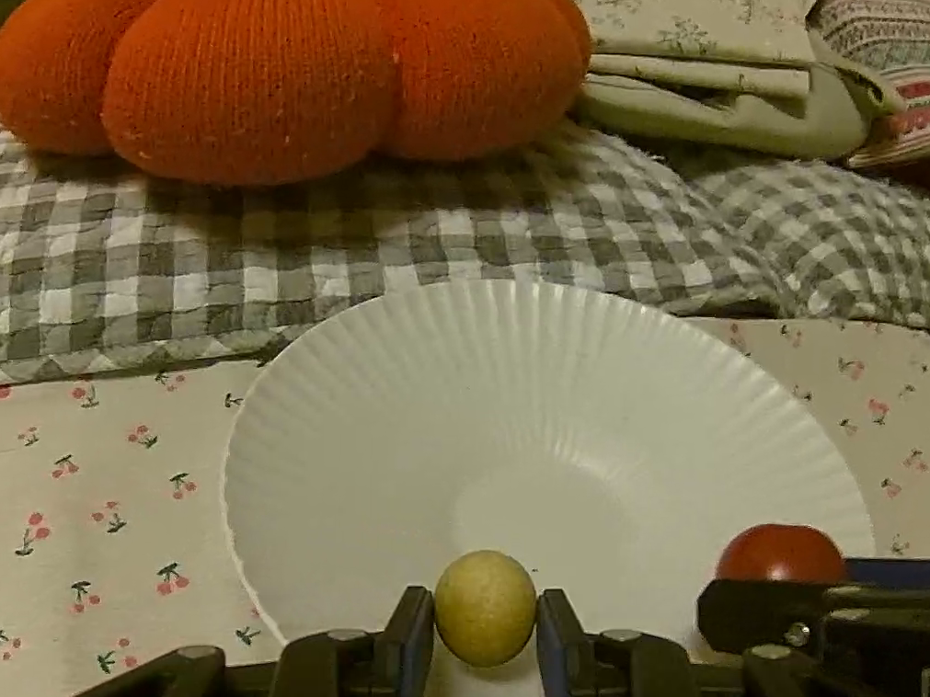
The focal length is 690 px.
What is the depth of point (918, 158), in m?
0.466
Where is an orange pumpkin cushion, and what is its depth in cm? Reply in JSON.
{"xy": [231, 60], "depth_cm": 22.9}
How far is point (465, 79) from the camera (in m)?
0.276
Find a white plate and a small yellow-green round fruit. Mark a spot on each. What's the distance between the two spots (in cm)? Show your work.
White plate: at (584, 433), depth ≈ 27.0 cm
Small yellow-green round fruit: at (482, 595), depth ≈ 14.3 cm
Gap in the image plane ≈ 5.4 cm
Depth gap = 27.0 - 14.3 = 12.7 cm
Distance = sqrt(gap in the image plane^2 + depth gap^2) = sqrt(5.4^2 + 12.7^2) = 13.8 cm
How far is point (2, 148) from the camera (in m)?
0.291
